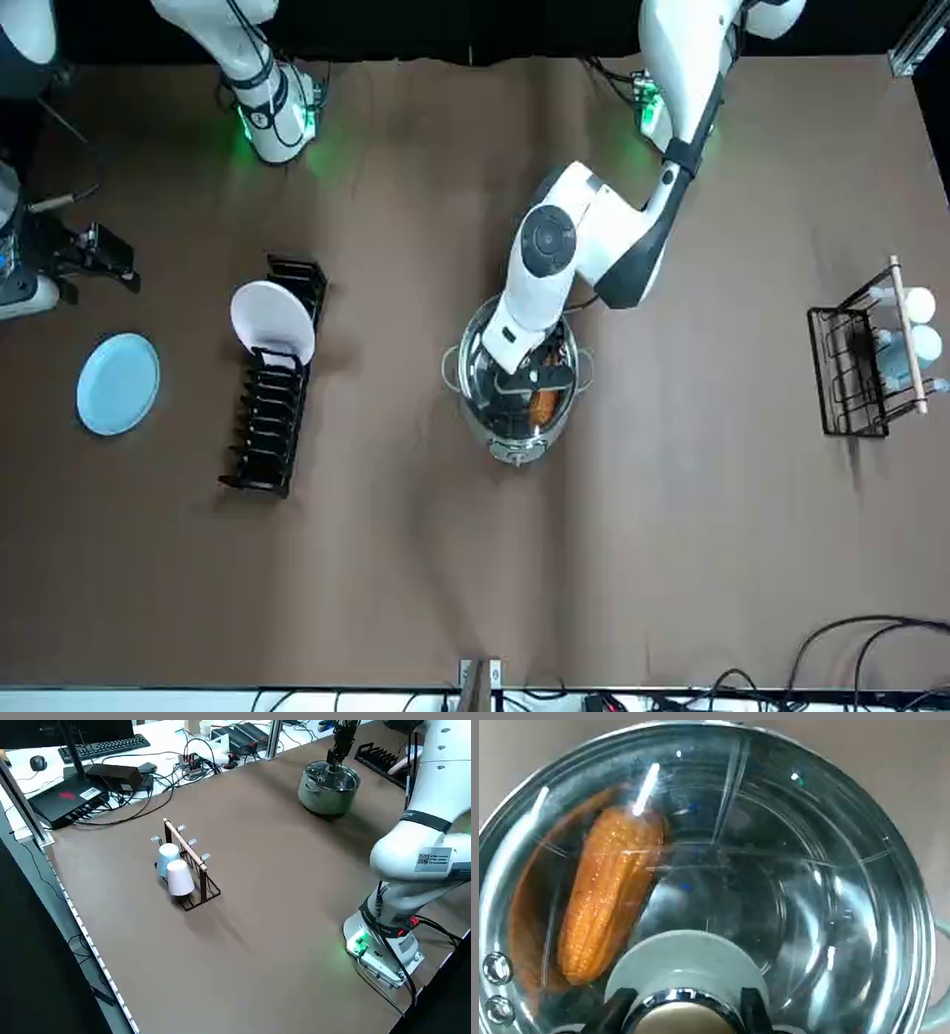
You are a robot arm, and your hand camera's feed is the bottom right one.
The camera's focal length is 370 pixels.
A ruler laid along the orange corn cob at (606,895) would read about 11.0 cm.
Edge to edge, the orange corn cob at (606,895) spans 4.6 cm.
